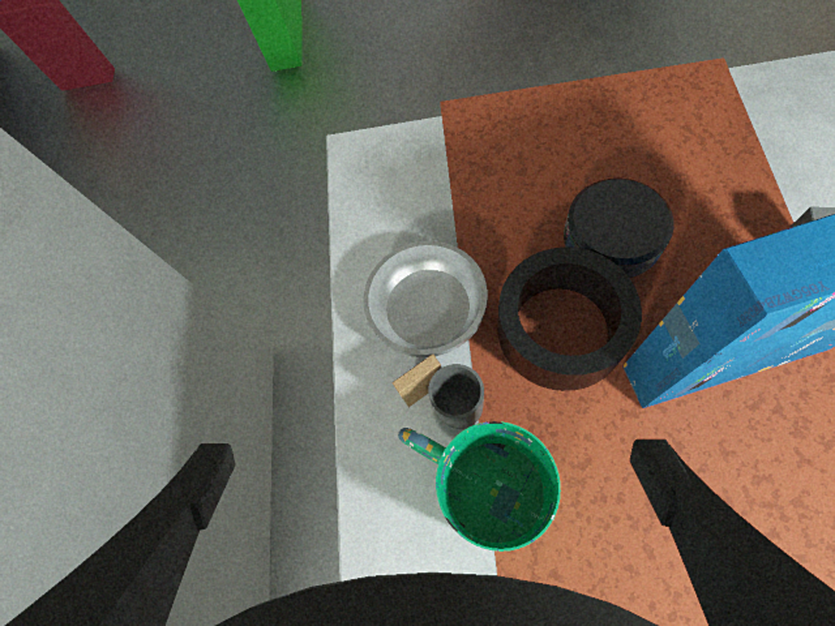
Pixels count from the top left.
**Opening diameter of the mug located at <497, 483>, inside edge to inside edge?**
7.3 cm

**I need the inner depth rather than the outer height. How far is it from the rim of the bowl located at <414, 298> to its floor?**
2.4 cm

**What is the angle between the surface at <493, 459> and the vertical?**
90°

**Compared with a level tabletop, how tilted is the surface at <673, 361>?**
90°

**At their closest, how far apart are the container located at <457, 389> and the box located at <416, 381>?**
0.3 cm

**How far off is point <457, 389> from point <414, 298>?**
8.9 cm

